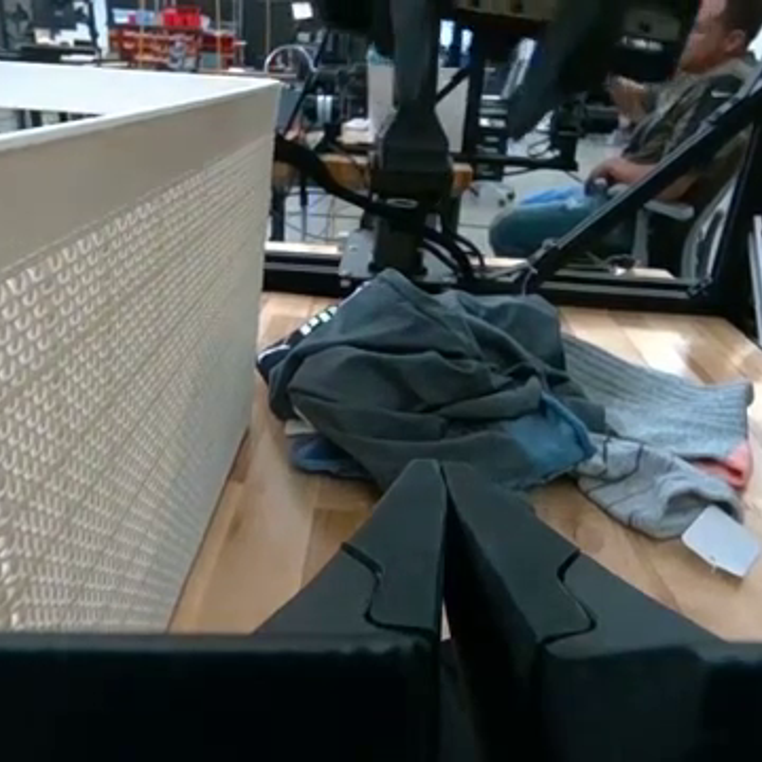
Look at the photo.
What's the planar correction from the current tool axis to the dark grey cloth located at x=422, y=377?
right 1.5 cm, down 7.9 cm
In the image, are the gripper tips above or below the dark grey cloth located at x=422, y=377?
below
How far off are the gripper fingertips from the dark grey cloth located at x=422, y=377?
30.0 cm
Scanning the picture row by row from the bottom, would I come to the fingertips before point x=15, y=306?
yes
